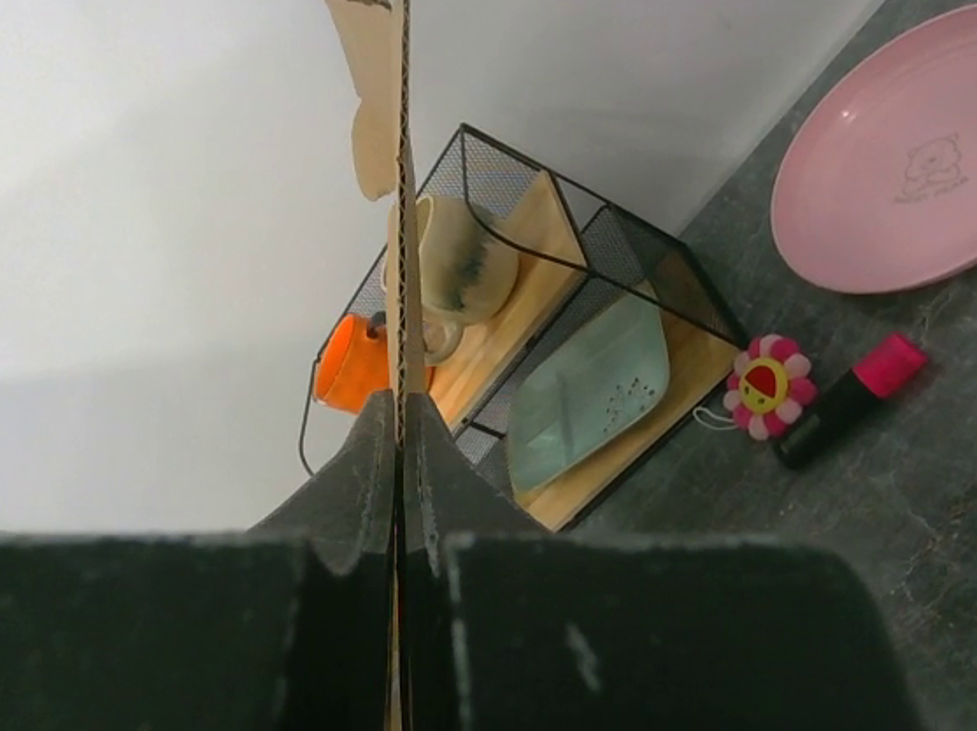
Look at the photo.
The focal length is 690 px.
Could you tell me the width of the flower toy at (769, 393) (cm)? about 6.7 centimeters
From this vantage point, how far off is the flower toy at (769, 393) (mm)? about 466 millimeters
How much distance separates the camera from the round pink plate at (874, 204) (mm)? about 462 millimeters
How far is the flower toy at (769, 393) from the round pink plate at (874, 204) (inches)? about 5.8 inches
